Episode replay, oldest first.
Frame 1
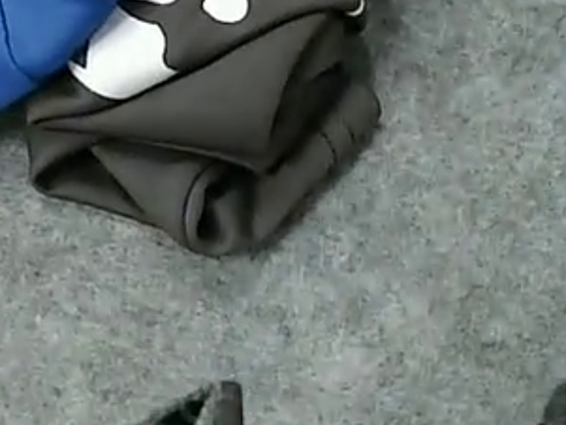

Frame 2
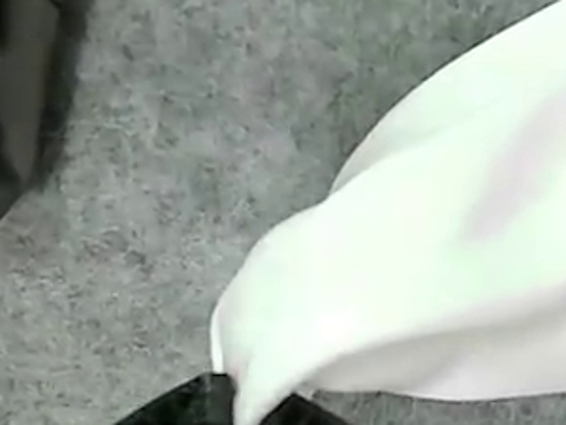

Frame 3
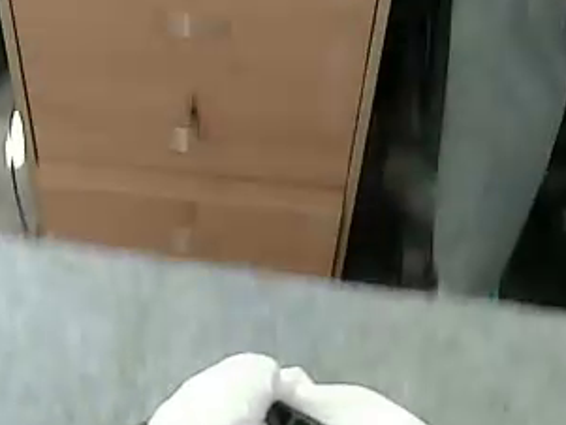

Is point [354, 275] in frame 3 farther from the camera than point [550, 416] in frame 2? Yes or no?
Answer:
Yes
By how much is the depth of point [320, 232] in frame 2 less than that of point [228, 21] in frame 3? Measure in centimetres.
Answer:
103.6 centimetres
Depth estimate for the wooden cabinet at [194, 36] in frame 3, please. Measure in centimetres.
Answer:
119.3 centimetres
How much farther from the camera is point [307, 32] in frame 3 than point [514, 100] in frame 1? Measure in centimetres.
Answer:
94.6 centimetres
